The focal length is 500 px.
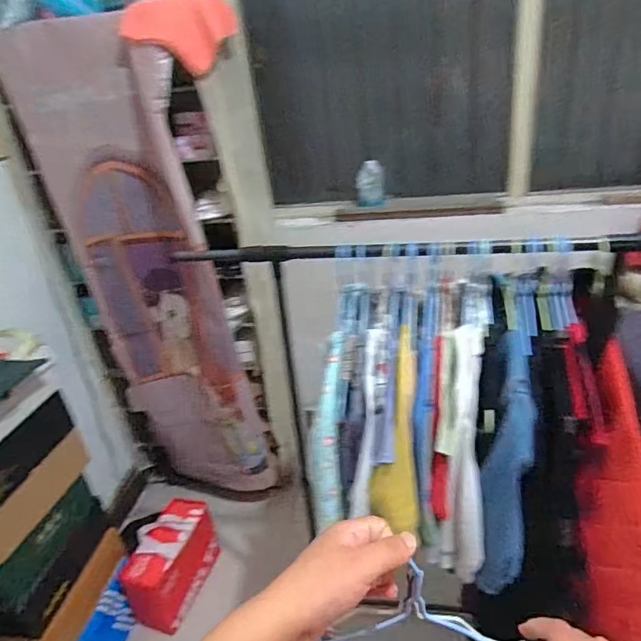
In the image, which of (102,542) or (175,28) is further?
(102,542)

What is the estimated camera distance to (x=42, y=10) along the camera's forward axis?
4.278ft

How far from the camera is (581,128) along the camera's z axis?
1.682 m

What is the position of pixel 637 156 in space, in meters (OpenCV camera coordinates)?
(1.058, -0.548, 1.640)

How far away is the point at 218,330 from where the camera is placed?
1506 mm

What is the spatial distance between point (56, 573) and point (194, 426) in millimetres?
595

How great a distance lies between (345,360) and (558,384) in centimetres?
32.6

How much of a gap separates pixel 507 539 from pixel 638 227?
116.2 centimetres

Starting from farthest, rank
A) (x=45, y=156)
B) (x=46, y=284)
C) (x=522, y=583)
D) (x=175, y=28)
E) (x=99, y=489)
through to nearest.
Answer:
1. (x=99, y=489)
2. (x=46, y=284)
3. (x=45, y=156)
4. (x=175, y=28)
5. (x=522, y=583)

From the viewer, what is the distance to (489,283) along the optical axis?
862 millimetres

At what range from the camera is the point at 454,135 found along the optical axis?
1.642m

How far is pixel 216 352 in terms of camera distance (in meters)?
1.573

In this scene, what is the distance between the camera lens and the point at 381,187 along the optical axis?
1.604 meters

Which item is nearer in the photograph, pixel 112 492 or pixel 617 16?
pixel 617 16

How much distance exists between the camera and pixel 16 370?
115.5cm

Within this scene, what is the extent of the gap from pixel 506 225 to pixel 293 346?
1012mm

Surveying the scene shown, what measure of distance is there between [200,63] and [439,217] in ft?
2.851

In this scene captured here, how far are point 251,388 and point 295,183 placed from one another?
0.772 meters

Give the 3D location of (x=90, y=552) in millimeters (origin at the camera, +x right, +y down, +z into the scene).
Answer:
(-614, 619, 1352)

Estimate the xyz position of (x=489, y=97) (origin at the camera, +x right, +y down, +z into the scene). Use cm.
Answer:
(52.5, -68.9, 153.2)

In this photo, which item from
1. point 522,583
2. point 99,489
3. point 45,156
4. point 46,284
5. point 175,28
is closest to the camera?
point 522,583

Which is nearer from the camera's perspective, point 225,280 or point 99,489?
point 225,280

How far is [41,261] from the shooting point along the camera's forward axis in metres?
1.574
